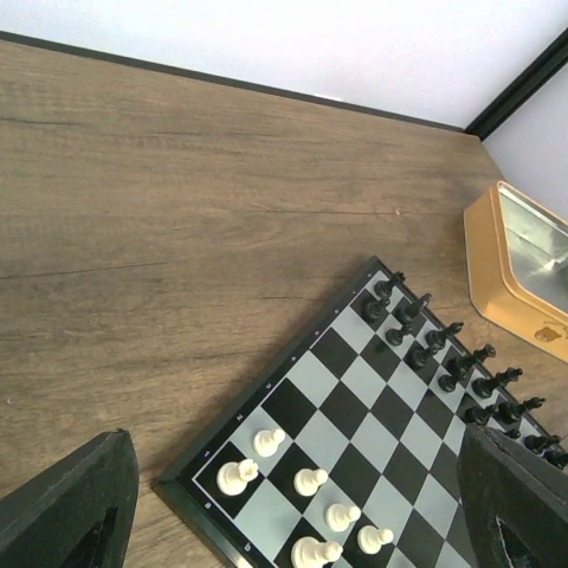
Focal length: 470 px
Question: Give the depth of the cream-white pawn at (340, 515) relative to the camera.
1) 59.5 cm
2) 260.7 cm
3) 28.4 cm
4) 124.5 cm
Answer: 3

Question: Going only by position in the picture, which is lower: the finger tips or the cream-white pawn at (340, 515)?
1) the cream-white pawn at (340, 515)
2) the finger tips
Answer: 1

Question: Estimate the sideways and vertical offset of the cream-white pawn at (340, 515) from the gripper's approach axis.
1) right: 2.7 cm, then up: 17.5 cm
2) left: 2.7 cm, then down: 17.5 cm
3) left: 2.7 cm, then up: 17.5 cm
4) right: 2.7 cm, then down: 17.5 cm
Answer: 4

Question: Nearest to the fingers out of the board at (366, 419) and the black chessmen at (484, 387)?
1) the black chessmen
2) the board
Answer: 2

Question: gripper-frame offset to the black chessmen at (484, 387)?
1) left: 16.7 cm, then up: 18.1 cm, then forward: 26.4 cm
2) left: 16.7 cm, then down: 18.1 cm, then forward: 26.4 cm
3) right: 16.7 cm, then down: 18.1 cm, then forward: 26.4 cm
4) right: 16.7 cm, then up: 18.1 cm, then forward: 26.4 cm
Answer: 3

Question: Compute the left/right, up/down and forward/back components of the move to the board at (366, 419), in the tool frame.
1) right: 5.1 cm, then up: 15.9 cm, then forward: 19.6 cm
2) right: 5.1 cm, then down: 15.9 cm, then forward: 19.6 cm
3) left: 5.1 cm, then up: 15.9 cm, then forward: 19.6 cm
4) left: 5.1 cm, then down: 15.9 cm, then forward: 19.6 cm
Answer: 2

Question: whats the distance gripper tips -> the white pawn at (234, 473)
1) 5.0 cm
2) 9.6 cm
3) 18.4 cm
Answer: 3

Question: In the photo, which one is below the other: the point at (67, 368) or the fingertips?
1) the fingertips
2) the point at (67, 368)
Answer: 1

